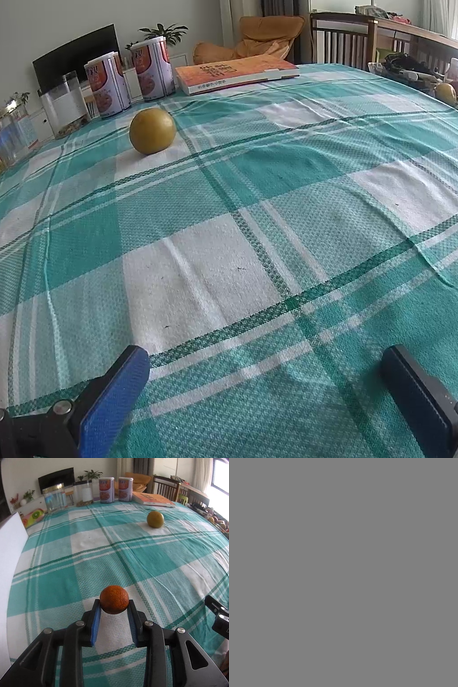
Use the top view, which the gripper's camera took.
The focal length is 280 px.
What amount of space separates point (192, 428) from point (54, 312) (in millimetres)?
115

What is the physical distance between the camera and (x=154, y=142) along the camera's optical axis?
0.854 ft

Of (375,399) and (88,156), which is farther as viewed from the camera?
(88,156)

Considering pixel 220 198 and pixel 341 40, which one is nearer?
pixel 220 198

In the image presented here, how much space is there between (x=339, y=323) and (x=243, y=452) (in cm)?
7.2

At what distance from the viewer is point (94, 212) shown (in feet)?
0.703

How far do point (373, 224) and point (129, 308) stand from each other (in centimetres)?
15.2

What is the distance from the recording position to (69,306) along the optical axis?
0.479 ft

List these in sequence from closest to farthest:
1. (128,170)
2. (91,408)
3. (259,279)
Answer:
(91,408) → (259,279) → (128,170)

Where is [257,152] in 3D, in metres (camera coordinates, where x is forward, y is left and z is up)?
(0.237, -0.024, 0.068)

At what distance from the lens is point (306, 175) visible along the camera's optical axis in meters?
0.201

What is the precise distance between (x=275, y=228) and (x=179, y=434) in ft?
0.405

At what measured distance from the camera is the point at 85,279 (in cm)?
16.0

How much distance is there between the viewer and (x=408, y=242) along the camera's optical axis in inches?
5.49

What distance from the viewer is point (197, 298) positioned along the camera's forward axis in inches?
5.36

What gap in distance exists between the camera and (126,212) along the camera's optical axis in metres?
0.204

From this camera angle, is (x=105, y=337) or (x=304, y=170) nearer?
(x=105, y=337)

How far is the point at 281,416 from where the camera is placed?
0.087m

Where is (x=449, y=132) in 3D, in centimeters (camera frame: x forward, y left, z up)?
(25.4, -27.2, 13.9)

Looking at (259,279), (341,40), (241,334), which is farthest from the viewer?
(341,40)

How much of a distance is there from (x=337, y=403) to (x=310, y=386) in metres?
0.013

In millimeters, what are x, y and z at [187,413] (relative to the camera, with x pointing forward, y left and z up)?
(94, 20, -75)

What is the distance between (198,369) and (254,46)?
7.427ft
